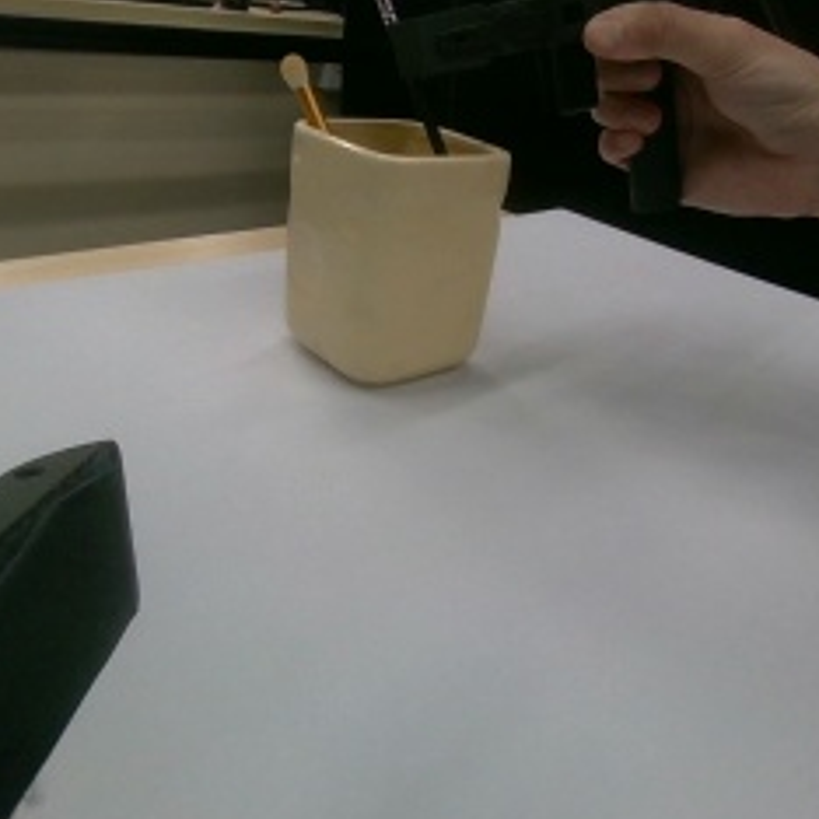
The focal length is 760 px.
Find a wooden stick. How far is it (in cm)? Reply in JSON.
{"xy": [302, 89], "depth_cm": 35.0}
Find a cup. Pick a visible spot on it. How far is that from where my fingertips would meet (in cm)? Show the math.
Where the fingertips would meet: pixel (485, 467), depth ≈ 11.4 cm
Cup: pixel (390, 246), depth ≈ 32.7 cm
Ahead = object depth − fingertip depth = 32.7 − 11.4 = 21.3 cm
Right of the fingertips ≈ -2.3 cm
Down from the fingertips ≈ -8.1 cm
Distance = √(ahead² + right² + down²) = √(21.3² + (-2.3)² + (-8.1)²) = 22.9 cm
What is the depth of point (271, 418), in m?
0.333
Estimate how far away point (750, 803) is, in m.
0.199
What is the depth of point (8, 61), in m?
1.327
